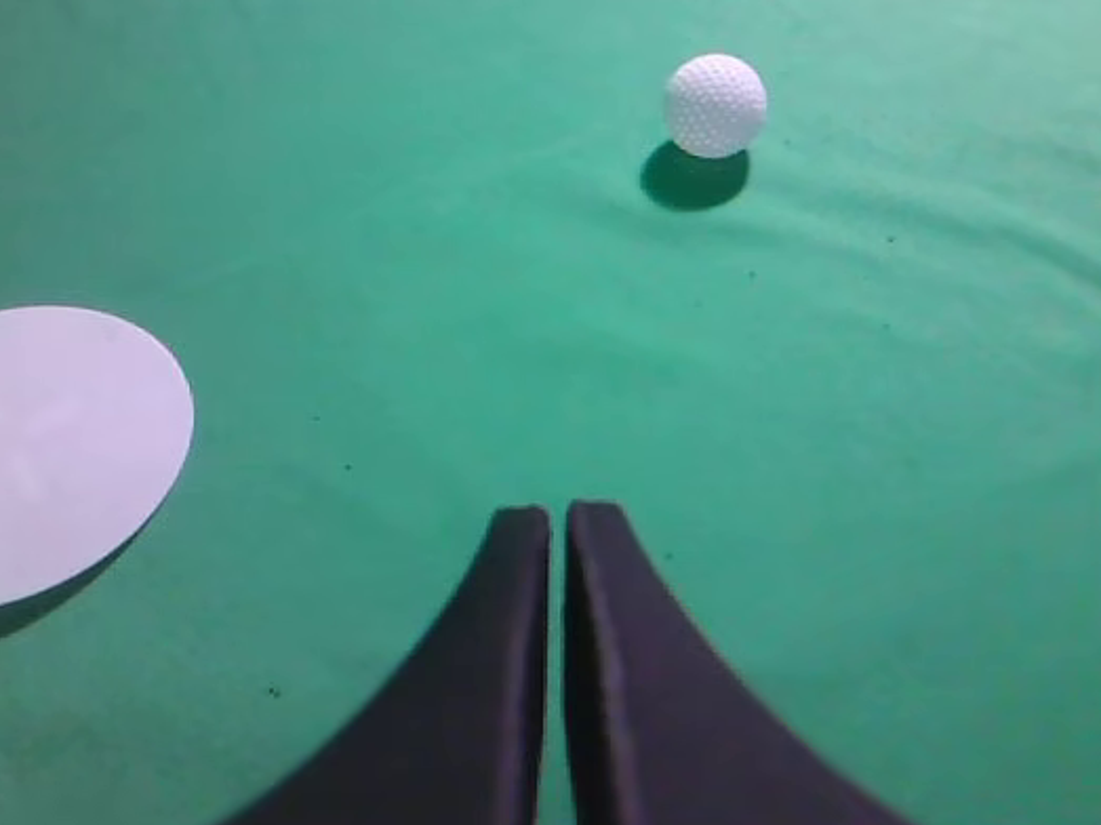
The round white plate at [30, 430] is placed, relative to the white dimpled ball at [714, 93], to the left in this shot.
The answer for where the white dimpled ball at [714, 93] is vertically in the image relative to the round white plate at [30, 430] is up.
